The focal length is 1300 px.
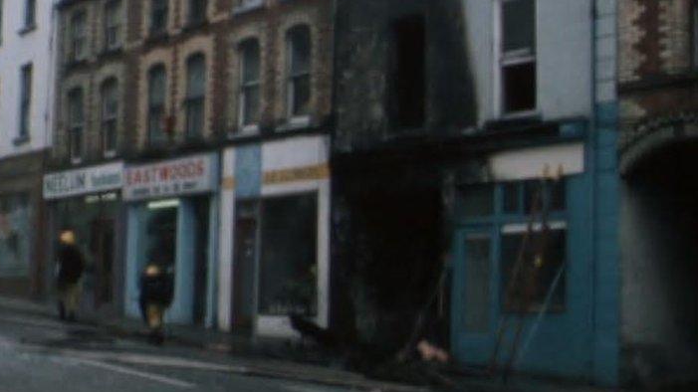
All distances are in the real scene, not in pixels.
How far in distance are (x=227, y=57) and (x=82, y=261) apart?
20.0 feet

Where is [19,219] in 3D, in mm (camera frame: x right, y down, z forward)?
(-9241, 657, 36210)

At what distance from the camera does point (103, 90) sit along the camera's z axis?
110ft

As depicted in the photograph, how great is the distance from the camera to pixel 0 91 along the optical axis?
37.9 metres

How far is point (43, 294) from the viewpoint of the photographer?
3410 cm

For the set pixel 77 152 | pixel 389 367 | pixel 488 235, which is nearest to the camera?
pixel 389 367

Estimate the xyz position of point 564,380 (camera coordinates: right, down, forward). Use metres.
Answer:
(3.17, 2.72, 19.37)

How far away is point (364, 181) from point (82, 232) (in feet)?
38.7

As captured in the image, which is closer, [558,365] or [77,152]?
[558,365]

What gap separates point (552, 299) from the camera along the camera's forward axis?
20.1m

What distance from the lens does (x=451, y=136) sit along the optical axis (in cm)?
2212

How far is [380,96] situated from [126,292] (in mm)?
9873

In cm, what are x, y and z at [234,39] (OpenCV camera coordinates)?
(-253, -346, 2866)

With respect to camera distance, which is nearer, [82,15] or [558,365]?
[558,365]

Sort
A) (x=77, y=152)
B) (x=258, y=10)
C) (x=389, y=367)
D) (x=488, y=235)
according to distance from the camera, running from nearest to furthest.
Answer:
1. (x=389, y=367)
2. (x=488, y=235)
3. (x=258, y=10)
4. (x=77, y=152)

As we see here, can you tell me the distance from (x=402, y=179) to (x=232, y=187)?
5.94 metres

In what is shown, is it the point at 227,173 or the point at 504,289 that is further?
the point at 227,173

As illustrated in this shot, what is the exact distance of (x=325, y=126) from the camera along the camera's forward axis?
83.9 feet

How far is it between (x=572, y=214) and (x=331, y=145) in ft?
22.3

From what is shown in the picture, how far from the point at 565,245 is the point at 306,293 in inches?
265

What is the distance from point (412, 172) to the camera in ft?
75.7

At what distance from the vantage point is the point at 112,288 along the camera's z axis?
31.9 m

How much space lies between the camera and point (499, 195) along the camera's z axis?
69.6 ft
